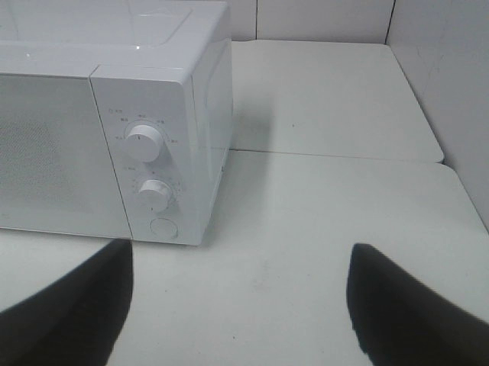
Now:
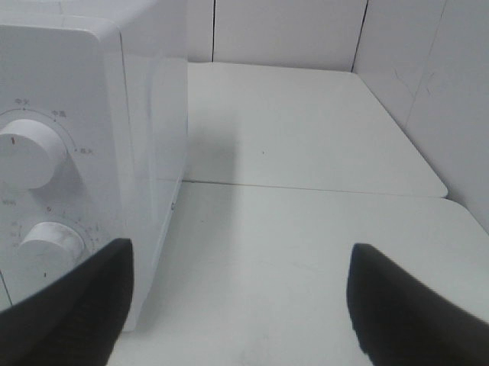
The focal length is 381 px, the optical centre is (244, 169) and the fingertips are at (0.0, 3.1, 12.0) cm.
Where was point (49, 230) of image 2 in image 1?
[154, 184]
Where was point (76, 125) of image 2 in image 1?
[169, 127]
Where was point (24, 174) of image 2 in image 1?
[143, 154]
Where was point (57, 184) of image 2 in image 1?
[158, 159]
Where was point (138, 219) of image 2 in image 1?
[201, 178]
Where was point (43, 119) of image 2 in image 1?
[152, 124]
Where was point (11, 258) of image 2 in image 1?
[132, 199]
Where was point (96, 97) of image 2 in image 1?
[180, 112]
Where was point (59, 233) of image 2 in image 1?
[159, 186]
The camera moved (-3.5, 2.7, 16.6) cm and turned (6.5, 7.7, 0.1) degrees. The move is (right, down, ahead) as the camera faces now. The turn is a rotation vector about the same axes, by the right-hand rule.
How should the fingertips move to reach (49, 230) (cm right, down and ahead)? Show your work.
Match in image 1: (154, 184)
Lens distortion: small
Corrected for the turn = (154, 184) rotated by (-6.5, -7.7, -0.1) degrees = (96, 230)
Parallax in x = 96 − 49 = 47 px
Pixels from centre = 96 − 244 = -148 px
Depth = (focal length × move right − pixels from centre × move ahead) / parallax = (381 × (-3.5) − (-148) × 16.6) / 47 = (-1333.5 − (-2456.8)) / 47 = 1123.3 / 47 = 23.9 cm
Right of the camera ≈ -12.0 cm
Down from the camera ≈ 3.8 cm
Offset = (right, down, depth) − fingertips = (-12.0, 3.8, 23.9) − (0.0, 3.1, 12.0) = (-12.0, 0.7, 11.9) cm
Between the fingers? no
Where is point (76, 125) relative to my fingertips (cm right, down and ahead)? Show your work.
Match in image 1: (169, 127)
Lens distortion: small
Corrected for the turn = (169, 127) rotated by (-6.5, -7.7, -0.1) degrees = (115, 170)
Parallax in y = 170 − 125 = 45 px
Pixels from centre = 170 − 169 = 1 px
Depth = (focal length × move down − pixels from centre × move ahead) / parallax = (381 × 2.7 − 1 × 16.6) / 45 = (1028.7 − 16.6) / 45 = 1012.1 / 45 = 22.5 cm
Right of the camera = (x − centre x) × depth / focal length = (76 − 244) × 22.5 / 381 = -9.9 cm
Down from the camera = (y − centre y) × depth / focal length = (125 − 169) × 22.5 / 381 = -2.6 cm
Offset = (right, down, depth) − fingertips = (-9.9, -2.6, 22.5) − (0.0, 3.1, 12.0) = (-9.9, -5.7, 10.5) cm
Between the fingers? no
